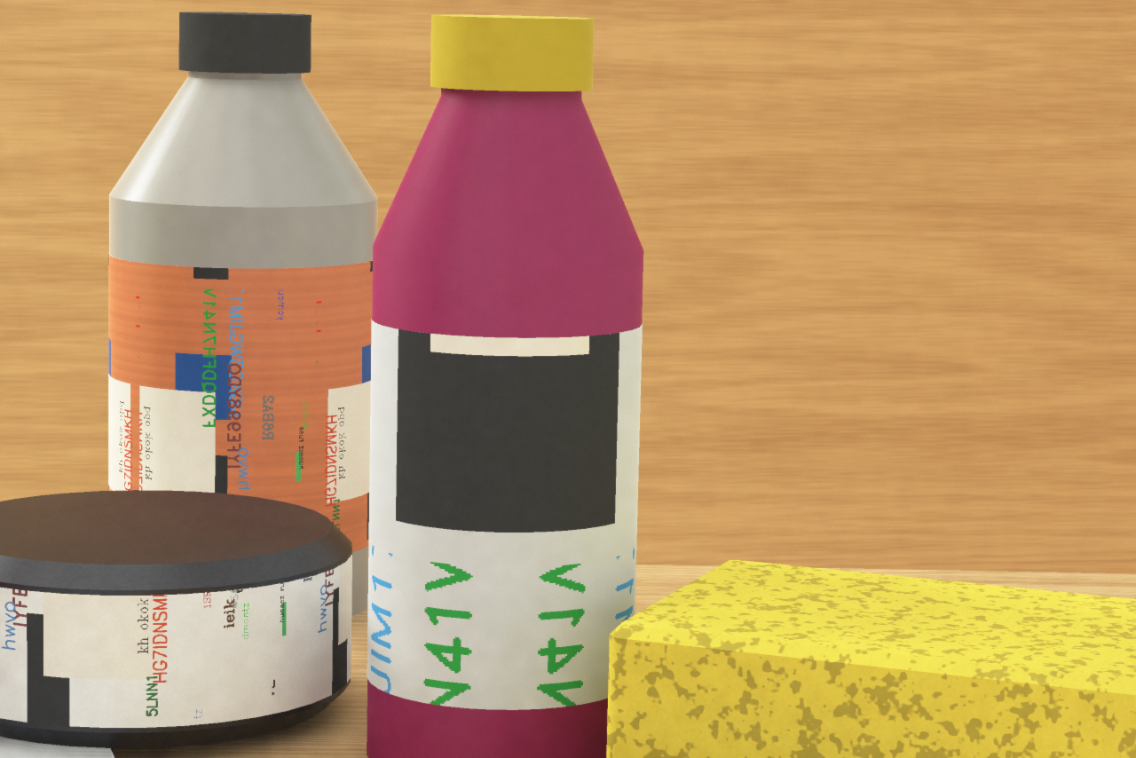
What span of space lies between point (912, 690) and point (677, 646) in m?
0.041

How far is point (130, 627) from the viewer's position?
52.8cm

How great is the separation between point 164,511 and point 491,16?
5.10 inches

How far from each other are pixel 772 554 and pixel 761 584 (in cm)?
250.6

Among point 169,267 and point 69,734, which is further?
point 169,267

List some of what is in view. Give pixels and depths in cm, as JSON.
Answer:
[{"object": "bottle", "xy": [502, 409], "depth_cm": 51.1}]

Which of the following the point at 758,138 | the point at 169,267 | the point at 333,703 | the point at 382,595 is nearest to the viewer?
the point at 382,595

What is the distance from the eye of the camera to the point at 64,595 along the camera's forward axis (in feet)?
1.731

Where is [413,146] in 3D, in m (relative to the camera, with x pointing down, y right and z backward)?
(-0.234, -0.156, -2.891)

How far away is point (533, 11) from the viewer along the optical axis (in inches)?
113.95

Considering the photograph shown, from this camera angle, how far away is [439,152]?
518 mm

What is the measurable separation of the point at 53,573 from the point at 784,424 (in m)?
2.496

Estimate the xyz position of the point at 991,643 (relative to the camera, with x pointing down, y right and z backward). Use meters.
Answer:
(0.045, 0.072, -0.485)

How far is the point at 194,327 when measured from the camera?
634 millimetres

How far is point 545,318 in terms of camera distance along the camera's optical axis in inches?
20.07

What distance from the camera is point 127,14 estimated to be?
9.254 ft

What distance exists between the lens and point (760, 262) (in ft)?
9.760

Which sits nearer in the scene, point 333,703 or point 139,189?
point 333,703
